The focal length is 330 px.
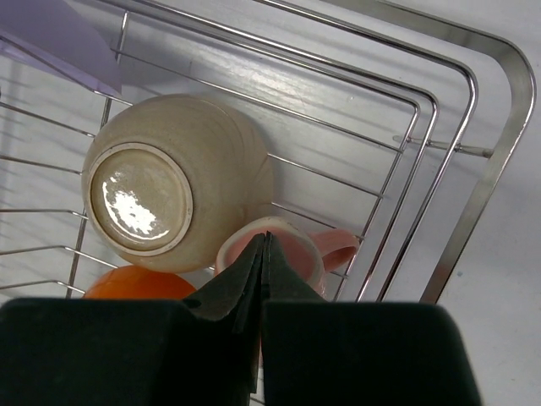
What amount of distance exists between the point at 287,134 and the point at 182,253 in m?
0.113

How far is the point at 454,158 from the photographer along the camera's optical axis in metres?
0.221

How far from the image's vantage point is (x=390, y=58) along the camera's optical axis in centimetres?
21.5

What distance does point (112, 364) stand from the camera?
0.099 feet

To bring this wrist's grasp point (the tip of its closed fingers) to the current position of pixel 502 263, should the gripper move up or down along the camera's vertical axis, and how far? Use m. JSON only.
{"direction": "down", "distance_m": 0.025}

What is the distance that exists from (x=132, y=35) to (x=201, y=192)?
15.6 centimetres

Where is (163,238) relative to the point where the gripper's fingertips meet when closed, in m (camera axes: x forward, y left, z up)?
(0.019, 0.052, -0.001)

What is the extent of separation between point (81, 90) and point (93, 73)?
130 mm

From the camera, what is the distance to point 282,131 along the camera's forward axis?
0.236m

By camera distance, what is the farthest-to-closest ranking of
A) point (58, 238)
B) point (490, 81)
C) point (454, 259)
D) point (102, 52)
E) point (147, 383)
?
point (58, 238)
point (490, 81)
point (102, 52)
point (454, 259)
point (147, 383)

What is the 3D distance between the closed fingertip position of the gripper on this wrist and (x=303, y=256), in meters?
0.020

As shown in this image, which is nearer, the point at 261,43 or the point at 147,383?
the point at 147,383

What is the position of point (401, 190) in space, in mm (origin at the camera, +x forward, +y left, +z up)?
(231, -86, 7)

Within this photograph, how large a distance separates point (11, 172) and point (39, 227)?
5.1 cm

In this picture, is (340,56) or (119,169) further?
(340,56)

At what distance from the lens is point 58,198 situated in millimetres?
278

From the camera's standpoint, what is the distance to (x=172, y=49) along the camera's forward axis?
237 millimetres

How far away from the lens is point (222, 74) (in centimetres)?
23.5

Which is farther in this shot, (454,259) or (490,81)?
(490,81)

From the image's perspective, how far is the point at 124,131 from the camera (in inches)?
6.52

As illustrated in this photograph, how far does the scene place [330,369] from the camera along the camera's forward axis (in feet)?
0.098

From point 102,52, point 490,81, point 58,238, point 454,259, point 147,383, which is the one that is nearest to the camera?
point 147,383

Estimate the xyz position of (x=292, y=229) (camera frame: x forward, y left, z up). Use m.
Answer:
(0.154, -0.007, -0.013)

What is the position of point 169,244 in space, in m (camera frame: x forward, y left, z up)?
(0.168, 0.054, -0.022)

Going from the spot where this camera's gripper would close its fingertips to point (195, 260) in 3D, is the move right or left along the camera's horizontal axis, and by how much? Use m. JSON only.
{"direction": "left", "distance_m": 0.039}

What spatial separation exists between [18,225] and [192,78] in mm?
207
